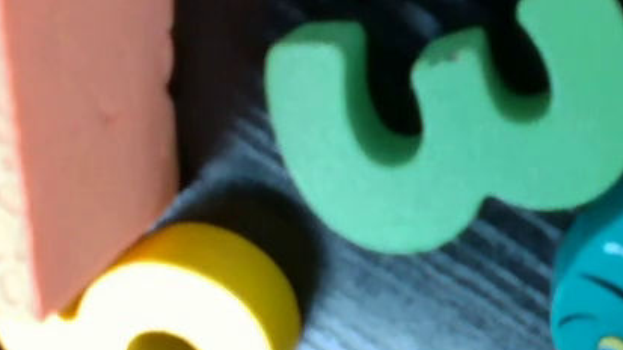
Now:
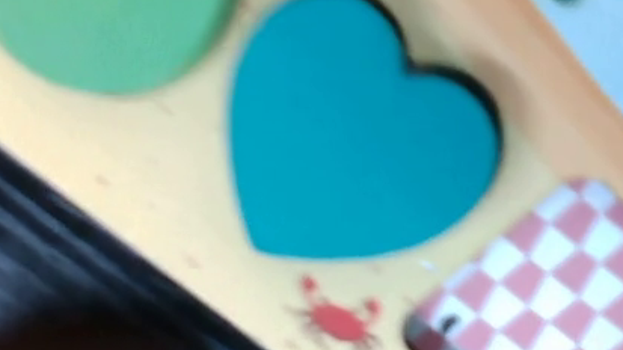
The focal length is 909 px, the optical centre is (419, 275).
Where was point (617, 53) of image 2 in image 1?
out of view
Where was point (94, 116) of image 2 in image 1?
out of view
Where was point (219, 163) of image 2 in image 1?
out of view
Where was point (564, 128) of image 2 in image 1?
out of view
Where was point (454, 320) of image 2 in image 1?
out of view
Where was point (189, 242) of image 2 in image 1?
out of view
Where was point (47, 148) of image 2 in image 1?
out of view
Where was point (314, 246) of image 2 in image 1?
out of view
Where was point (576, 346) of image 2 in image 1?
out of view
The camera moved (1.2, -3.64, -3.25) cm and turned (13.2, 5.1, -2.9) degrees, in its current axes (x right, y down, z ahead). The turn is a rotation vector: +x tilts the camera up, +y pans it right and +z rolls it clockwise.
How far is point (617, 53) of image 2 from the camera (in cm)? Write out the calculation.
Match in image 1: out of view, so can't triangulate
Depth by eye ≈ 10.4 cm
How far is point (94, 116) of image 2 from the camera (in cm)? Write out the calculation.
Match in image 1: out of view, so can't triangulate
Depth by eye ≈ 11.0 cm
